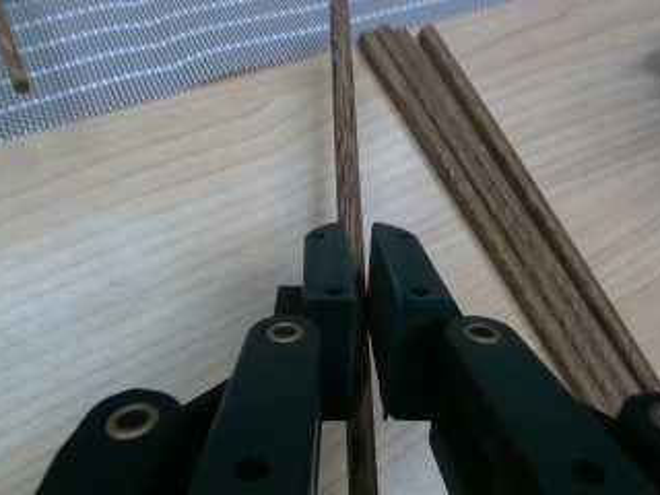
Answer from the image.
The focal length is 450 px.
- Tell me the distance from the viewpoint to the point at (46, 366).
- About 0.115 m
- Does the point at (456, 240) sit beyond the 0.08 m mark from the camera?
- Yep
- depth of the point at (207, 372)
- About 0.121 m
- Depth-wise, which is further back, the point at (384, 67) or the point at (341, 440)?
- The point at (384, 67)
- How far is the point at (557, 256) located from the point at (341, 440)?
- About 0.095 m
- Ranking the point at (62, 405) and the point at (557, 256) by distance from the camera, which comes out farther?
- The point at (557, 256)
